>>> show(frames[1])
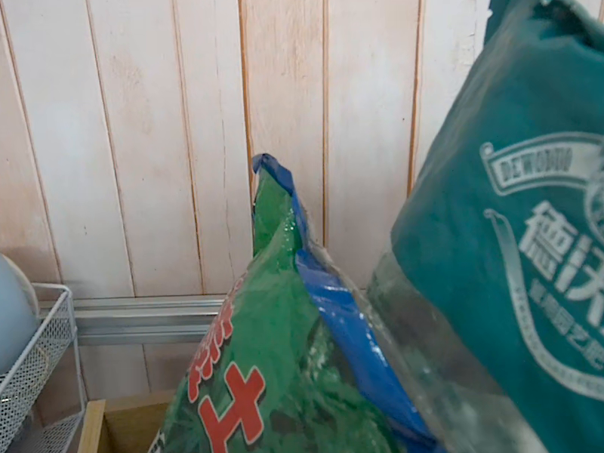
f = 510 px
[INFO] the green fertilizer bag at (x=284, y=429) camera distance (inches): 5.1
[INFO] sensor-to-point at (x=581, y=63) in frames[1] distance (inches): 4.4
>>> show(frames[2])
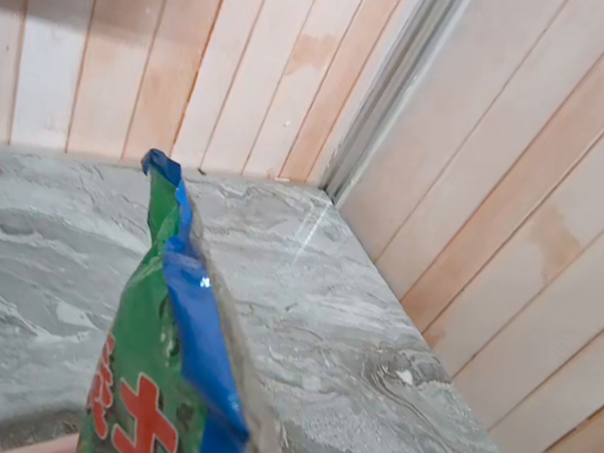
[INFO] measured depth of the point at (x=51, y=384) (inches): 14.4
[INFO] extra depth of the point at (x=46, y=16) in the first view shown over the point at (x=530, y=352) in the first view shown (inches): 10.0
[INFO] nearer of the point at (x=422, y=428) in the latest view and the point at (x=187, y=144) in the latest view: point at (x=422, y=428) in the latest view
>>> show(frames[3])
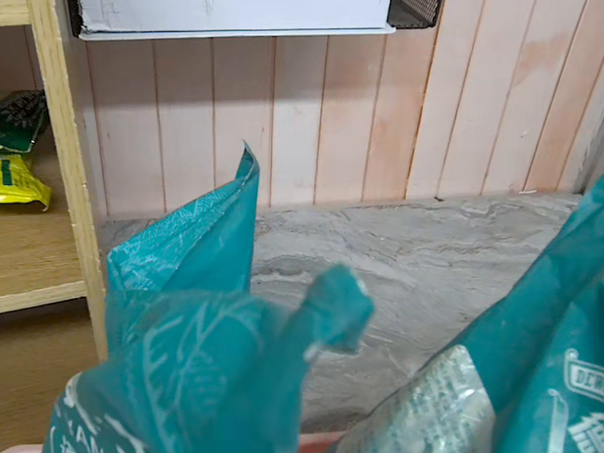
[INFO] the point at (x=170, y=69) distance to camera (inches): 22.3
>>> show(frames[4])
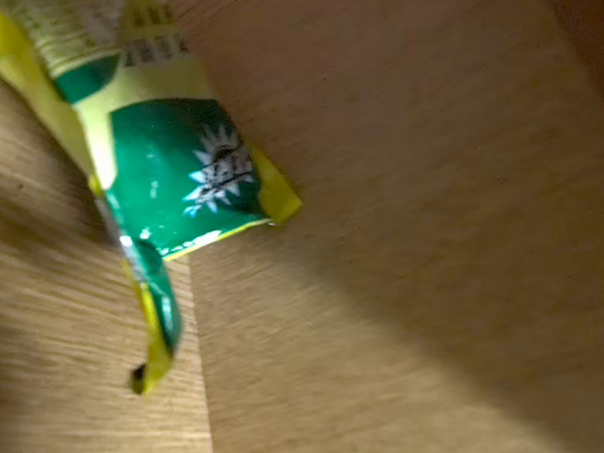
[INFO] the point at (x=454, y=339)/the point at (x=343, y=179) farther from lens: point at (x=343, y=179)
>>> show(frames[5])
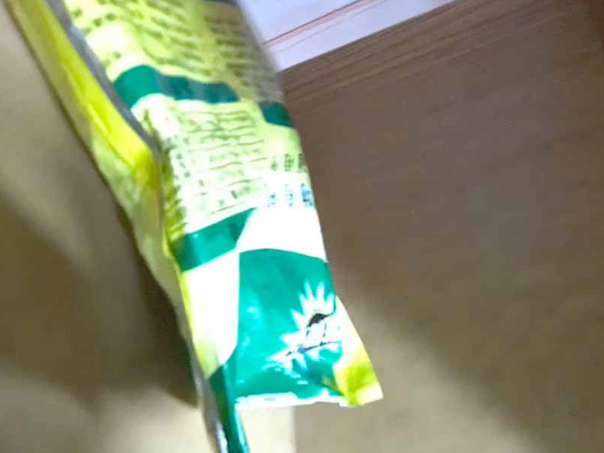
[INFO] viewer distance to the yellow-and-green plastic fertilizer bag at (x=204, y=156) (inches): 4.6
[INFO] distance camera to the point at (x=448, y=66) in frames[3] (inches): 25.8
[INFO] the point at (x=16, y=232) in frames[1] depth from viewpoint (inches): 16.9
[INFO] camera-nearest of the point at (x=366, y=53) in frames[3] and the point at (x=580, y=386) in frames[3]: point at (x=580, y=386) in frames[3]
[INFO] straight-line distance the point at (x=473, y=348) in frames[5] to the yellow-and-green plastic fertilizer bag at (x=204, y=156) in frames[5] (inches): 4.8
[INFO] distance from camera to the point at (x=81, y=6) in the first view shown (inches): 14.5
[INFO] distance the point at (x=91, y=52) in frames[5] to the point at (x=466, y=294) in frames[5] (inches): 5.9
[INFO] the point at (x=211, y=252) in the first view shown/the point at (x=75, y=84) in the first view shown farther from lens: point at (x=211, y=252) in the first view shown
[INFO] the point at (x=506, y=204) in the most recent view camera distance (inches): 8.1
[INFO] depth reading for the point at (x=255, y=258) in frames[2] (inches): 23.3
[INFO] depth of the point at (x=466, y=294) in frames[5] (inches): 7.7
